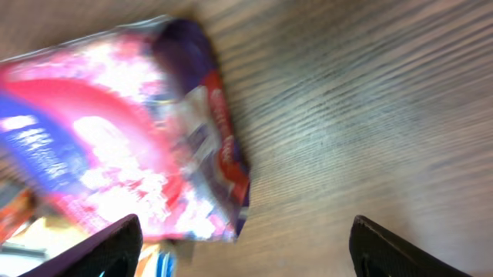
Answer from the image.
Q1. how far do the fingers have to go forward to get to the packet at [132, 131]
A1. Roughly 28 millimeters.

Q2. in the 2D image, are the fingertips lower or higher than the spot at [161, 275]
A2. The fingertips are higher in the 2D image.

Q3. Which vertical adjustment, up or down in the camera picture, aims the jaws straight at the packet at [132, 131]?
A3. Should be up.

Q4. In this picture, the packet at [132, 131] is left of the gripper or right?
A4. Should be left.

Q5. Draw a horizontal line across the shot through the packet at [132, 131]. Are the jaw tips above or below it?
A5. The jaw tips appear below the packet at [132, 131] in the shot.

